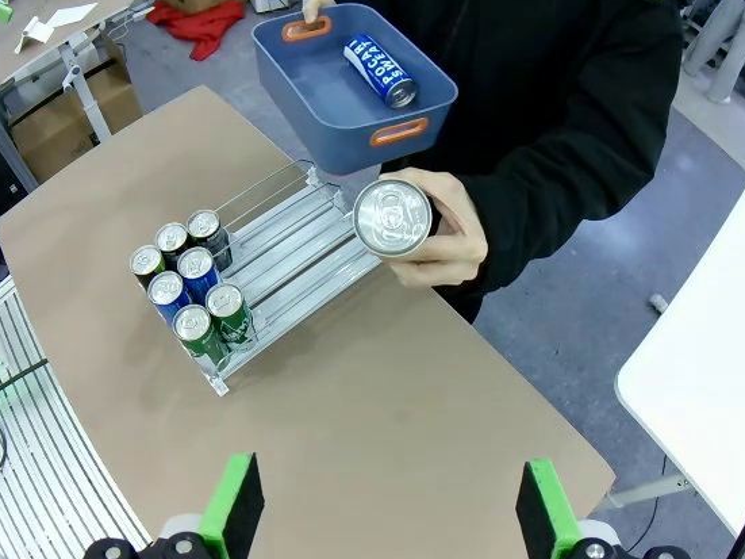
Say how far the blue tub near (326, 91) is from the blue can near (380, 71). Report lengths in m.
Close to 0.088 m.

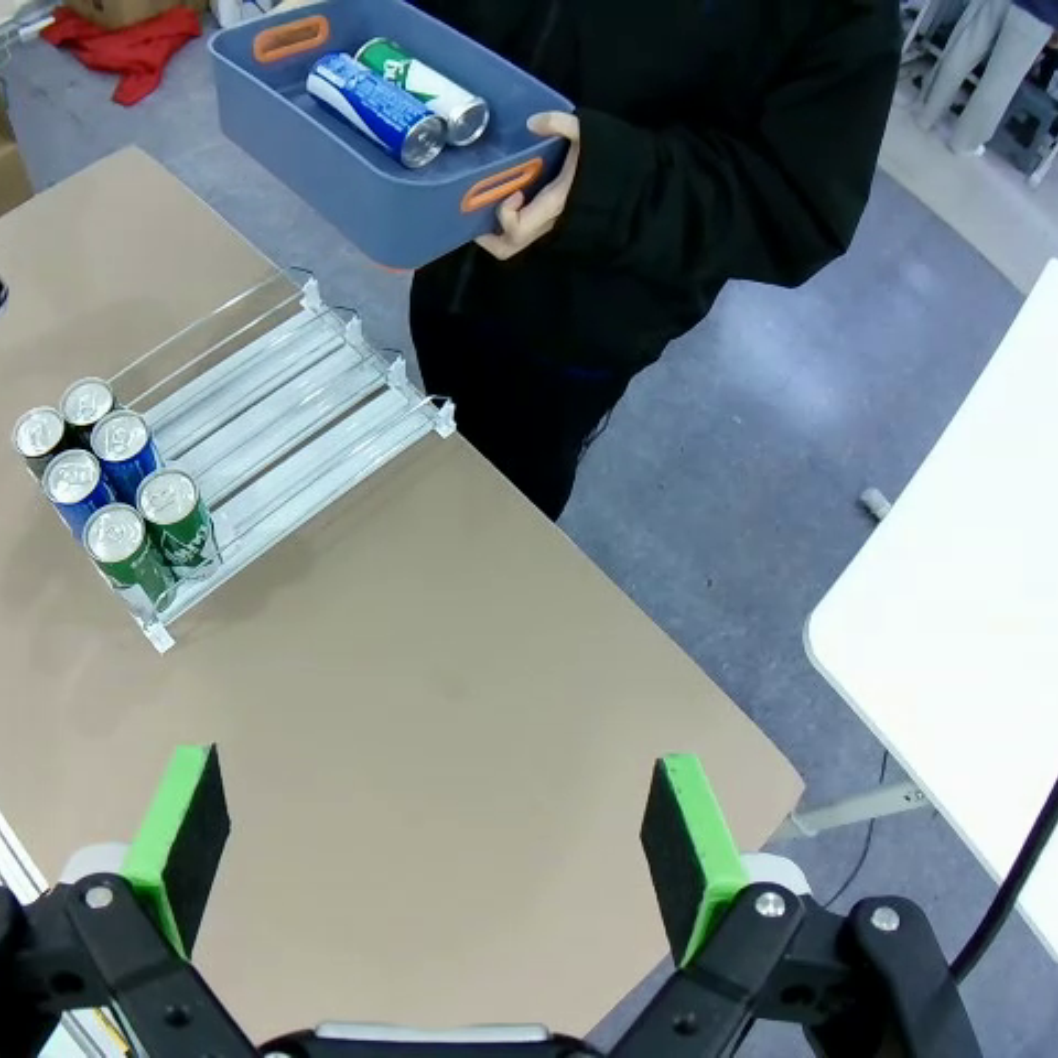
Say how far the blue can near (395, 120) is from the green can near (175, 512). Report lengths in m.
Close to 0.363 m.

